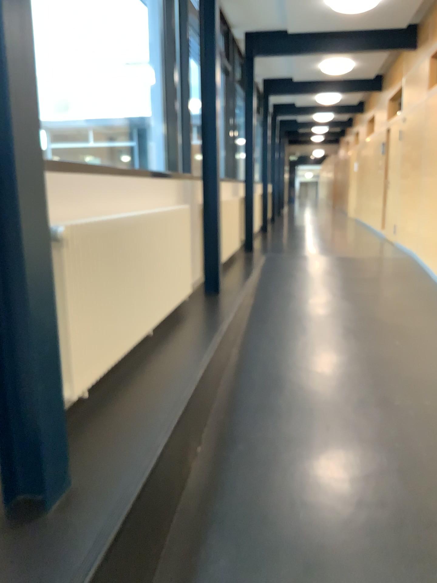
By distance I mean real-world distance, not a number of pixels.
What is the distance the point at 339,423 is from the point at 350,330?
153 centimetres

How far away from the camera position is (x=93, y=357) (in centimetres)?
228

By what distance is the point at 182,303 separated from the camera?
13.9 ft

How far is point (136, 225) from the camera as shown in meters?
2.86

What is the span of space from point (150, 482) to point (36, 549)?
53cm

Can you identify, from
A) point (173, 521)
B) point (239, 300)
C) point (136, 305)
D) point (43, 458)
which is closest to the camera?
point (43, 458)

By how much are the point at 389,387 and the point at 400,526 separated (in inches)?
50.0

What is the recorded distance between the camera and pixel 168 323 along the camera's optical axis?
11.8 feet

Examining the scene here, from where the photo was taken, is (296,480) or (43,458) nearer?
(43,458)

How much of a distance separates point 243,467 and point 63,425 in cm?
94

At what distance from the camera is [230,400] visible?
3133 mm

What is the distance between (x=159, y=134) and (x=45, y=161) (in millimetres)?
2868

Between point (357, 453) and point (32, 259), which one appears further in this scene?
point (357, 453)

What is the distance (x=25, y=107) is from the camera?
1.39 metres

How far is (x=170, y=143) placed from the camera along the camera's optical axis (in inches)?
173

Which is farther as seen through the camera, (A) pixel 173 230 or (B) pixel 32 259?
(A) pixel 173 230

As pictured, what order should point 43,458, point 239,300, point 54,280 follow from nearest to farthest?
point 43,458 → point 54,280 → point 239,300

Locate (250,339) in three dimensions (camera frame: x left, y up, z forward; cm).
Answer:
(-27, -45, 412)

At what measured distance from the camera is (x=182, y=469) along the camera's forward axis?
2.29m

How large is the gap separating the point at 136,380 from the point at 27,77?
5.27 ft

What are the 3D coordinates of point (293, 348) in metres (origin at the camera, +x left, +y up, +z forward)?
(-0.60, -0.50, 3.90)

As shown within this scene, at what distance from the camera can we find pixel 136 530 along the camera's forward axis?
1.74 meters

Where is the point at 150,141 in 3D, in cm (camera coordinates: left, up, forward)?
(57, 122, 418)
